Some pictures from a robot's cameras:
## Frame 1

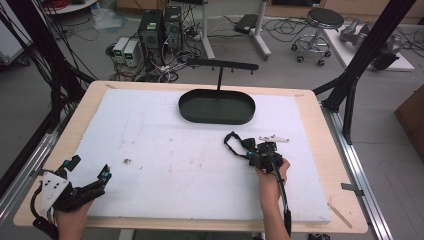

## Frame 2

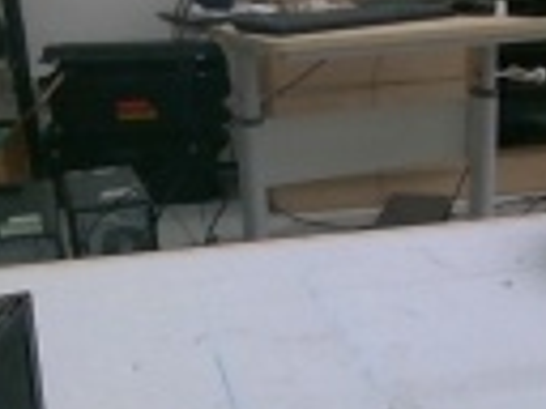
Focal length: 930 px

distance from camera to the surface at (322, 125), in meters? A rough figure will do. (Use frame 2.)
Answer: about 2.1 m
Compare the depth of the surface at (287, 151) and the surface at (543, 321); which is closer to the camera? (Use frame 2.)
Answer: the surface at (543, 321)
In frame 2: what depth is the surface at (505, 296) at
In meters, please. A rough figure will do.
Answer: about 0.4 m
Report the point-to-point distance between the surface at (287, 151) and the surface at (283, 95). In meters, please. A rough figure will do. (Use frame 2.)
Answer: about 0.7 m
